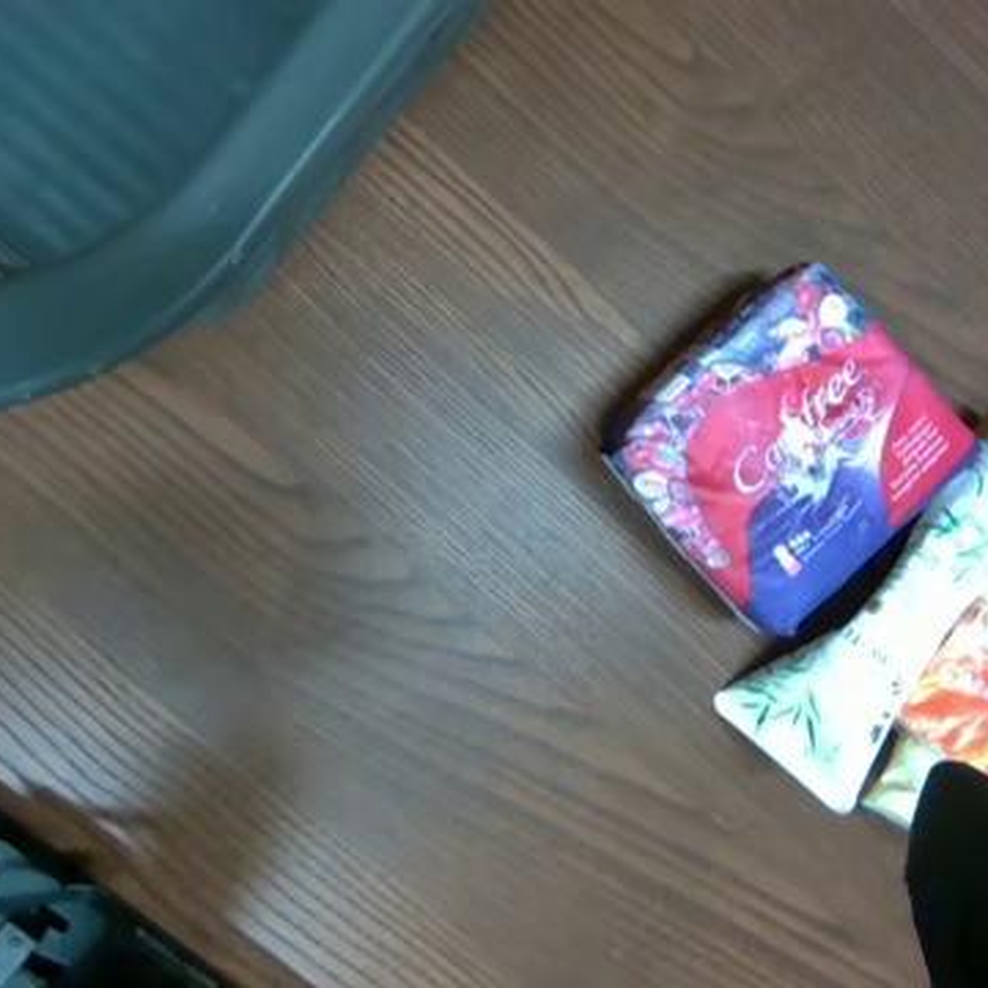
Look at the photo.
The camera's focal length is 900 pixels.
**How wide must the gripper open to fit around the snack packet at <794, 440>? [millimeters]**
130 mm

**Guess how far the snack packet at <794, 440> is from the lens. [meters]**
0.382 m

